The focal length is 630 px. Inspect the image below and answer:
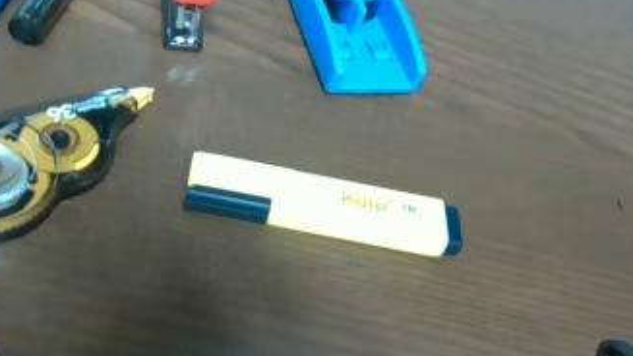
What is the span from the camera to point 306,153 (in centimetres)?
28.4

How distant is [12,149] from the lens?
22.4cm

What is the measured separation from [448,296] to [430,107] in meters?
0.11

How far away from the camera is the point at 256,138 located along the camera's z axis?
280 millimetres

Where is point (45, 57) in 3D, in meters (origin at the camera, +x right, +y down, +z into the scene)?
(-0.119, -0.053, 0.269)

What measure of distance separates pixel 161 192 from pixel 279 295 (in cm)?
6.2

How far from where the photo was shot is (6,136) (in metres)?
0.23

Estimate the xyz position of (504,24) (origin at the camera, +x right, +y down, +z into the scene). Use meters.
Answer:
(0.118, -0.097, 0.397)

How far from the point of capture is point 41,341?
20.2cm

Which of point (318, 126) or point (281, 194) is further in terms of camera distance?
point (318, 126)

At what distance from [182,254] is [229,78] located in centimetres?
9.7

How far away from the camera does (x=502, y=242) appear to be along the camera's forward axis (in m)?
0.29

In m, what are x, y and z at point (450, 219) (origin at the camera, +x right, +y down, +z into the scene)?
(0.056, 0.017, 0.268)

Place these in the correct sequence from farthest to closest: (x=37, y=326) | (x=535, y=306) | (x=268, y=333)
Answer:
(x=535, y=306) → (x=268, y=333) → (x=37, y=326)

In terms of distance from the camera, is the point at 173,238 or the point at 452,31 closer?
the point at 173,238

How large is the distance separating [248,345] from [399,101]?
155mm

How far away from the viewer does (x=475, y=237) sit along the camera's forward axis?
28.6cm

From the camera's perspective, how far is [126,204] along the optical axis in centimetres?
24.0

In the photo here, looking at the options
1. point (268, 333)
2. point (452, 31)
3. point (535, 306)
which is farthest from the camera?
point (452, 31)

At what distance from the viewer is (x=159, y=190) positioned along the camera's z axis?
248mm

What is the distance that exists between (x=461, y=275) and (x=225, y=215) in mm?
103

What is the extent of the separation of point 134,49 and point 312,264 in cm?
13.1

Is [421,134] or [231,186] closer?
[231,186]
